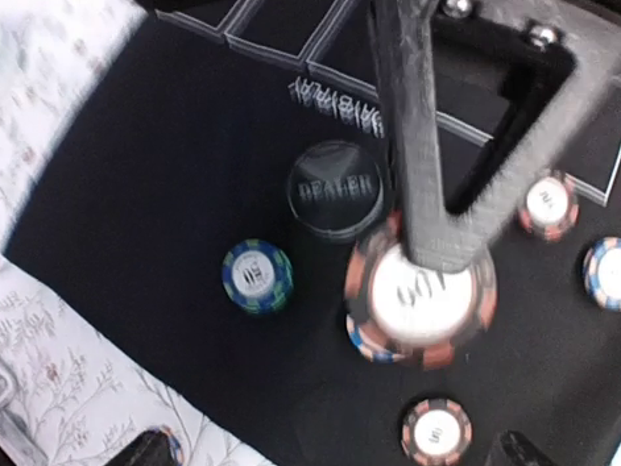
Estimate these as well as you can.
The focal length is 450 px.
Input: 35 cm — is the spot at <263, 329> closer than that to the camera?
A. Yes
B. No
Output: A. Yes
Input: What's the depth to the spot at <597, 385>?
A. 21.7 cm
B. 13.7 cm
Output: A. 21.7 cm
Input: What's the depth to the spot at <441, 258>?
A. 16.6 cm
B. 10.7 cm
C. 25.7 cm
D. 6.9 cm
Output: B. 10.7 cm
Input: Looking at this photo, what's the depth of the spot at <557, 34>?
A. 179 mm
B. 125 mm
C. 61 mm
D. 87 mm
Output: D. 87 mm
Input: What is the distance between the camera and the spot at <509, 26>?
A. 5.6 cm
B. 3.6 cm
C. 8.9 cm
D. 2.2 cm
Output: C. 8.9 cm
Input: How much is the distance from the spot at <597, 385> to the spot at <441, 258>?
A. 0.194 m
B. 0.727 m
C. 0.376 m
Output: A. 0.194 m
